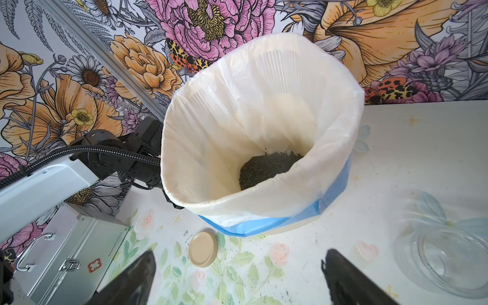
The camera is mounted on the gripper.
how far from the bag-lined bin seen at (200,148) are the gripper tips right now
In centimetres, please. Leave out the unit.
26.4
